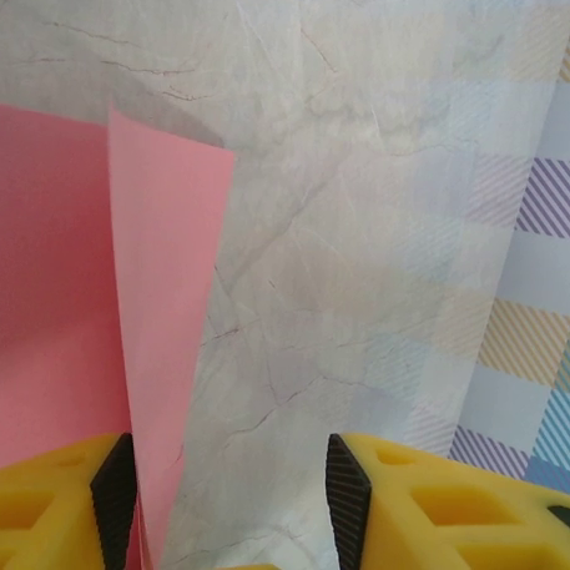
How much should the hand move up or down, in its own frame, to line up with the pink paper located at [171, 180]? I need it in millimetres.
up: 37 millimetres
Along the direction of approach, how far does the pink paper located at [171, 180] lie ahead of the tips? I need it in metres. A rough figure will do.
~0.06 metres
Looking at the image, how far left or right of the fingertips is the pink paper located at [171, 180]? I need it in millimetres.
left: 15 millimetres
